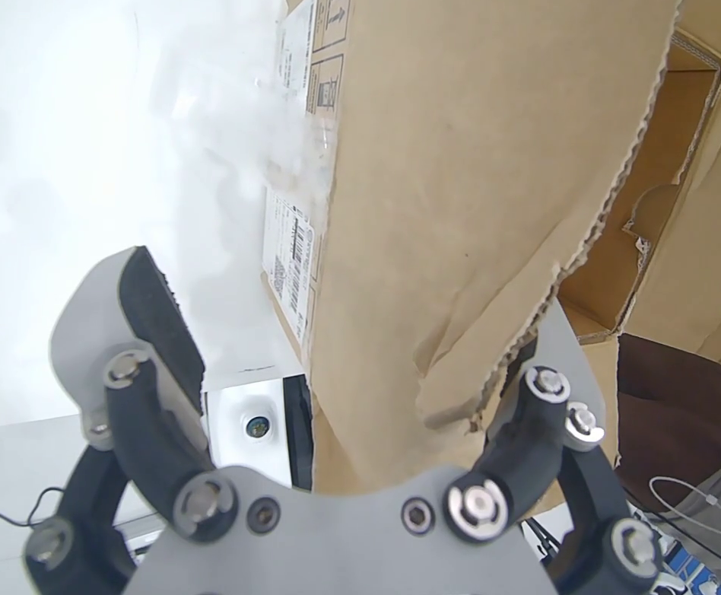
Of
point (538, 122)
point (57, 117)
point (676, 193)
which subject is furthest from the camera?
point (676, 193)

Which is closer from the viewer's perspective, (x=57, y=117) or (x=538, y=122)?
(x=538, y=122)

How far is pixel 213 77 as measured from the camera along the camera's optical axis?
25.8 cm

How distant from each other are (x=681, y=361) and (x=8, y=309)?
3.630 ft

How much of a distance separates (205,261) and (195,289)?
1.13 inches

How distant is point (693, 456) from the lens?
0.680 m

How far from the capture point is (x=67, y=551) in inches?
2.49

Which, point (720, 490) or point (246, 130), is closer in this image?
point (246, 130)

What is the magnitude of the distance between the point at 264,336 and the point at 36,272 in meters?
0.200

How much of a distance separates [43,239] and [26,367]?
11.8 centimetres

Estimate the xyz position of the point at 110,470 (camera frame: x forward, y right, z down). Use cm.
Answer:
(7.9, -5.5, 3.8)

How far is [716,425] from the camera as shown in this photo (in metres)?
0.676

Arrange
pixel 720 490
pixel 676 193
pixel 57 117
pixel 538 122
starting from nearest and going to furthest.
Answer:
1. pixel 538 122
2. pixel 57 117
3. pixel 676 193
4. pixel 720 490

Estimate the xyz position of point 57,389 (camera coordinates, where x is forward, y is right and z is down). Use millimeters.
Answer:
(311, -271, 84)

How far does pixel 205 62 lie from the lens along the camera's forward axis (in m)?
0.251

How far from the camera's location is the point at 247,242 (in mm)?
326

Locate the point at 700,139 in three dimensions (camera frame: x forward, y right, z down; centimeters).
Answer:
(26.9, 26.9, -12.2)

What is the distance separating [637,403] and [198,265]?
0.948 metres

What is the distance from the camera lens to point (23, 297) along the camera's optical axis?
0.269 metres

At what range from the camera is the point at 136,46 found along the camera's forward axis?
9.02 inches

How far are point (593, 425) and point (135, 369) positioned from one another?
103 millimetres

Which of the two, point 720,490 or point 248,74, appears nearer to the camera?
point 248,74

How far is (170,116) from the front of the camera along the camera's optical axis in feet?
0.846
